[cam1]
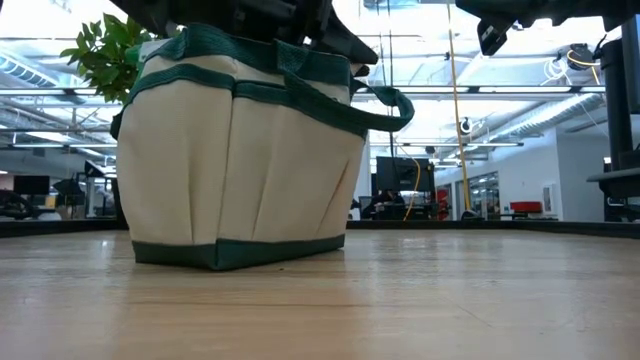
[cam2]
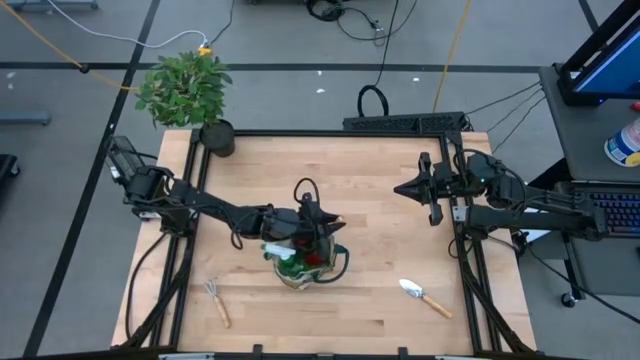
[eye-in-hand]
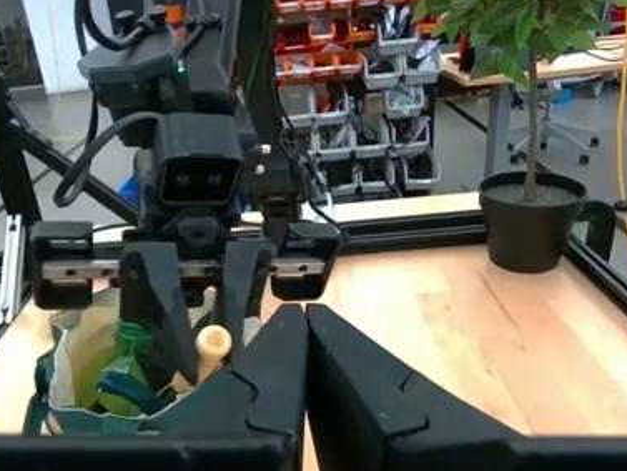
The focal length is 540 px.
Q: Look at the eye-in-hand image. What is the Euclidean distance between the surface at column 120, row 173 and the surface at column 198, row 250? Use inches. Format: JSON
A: {"estimate_in": 127.4}
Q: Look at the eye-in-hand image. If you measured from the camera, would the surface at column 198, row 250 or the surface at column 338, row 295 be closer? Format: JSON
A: {"estimate": "surface at column 198, row 250"}
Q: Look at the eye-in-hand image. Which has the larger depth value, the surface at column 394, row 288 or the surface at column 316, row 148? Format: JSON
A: {"estimate": "surface at column 316, row 148"}
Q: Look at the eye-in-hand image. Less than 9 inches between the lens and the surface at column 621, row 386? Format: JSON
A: {"estimate": false}
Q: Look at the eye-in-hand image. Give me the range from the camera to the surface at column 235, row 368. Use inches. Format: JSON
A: {"estimate_in": 2.9}
